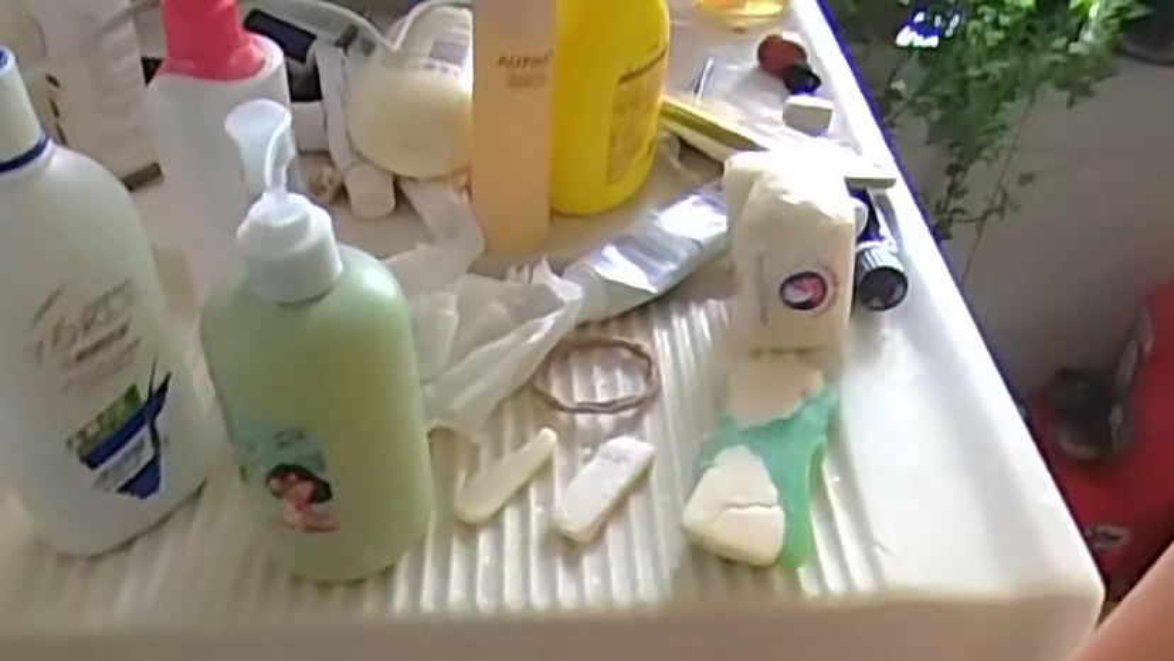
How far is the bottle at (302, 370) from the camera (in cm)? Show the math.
Edges: (242, 103), (380, 571)
Physical size ≈ 16.8 cm
Apparent size = √((380 − 242)² + (571 − 103)²) = 488 px
Focal length ≈ 1080 px
Distance = focal length × physical size ÷ apparent size = 1080 × 16.8 ÷ 488 = 37.2 cm
